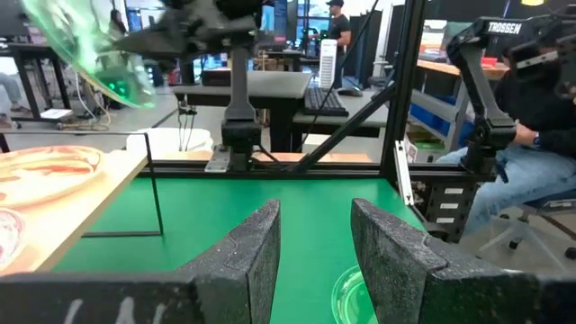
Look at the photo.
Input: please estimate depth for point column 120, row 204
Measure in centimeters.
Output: 57.8 centimeters.
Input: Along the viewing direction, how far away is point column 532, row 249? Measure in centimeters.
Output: 158.0 centimeters.
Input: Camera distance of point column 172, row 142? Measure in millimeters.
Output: 1447 millimeters.
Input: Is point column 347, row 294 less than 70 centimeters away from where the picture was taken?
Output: Yes.
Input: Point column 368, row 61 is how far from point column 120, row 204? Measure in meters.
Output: 4.900 meters.
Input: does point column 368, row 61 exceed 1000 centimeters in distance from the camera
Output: No.
